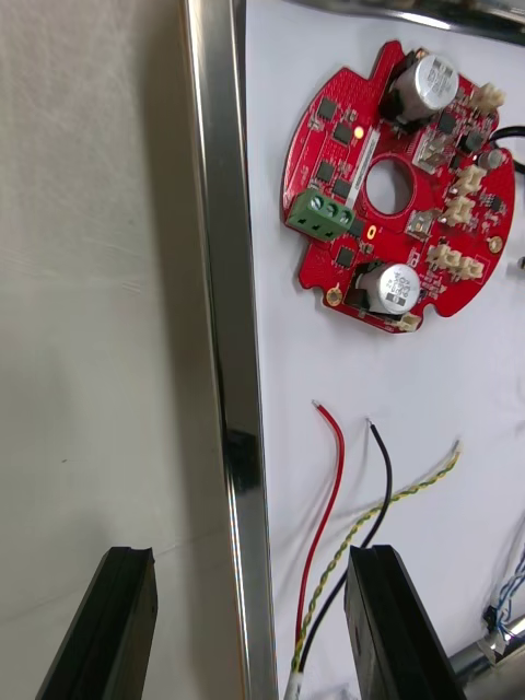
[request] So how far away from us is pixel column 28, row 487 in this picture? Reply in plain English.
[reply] From the lens, pixel column 28, row 487 is about 123 mm away.
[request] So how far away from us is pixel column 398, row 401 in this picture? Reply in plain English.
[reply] From the lens, pixel column 398, row 401 is about 180 mm away.
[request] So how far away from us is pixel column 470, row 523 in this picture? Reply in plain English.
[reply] From the lens, pixel column 470, row 523 is about 222 mm away.
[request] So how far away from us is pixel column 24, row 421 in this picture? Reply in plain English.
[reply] From the lens, pixel column 24, row 421 is about 119 mm away.
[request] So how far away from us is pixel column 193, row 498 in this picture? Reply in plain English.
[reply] From the lens, pixel column 193, row 498 is about 148 mm away.
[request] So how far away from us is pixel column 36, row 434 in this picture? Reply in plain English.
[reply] From the lens, pixel column 36, row 434 is about 121 mm away.
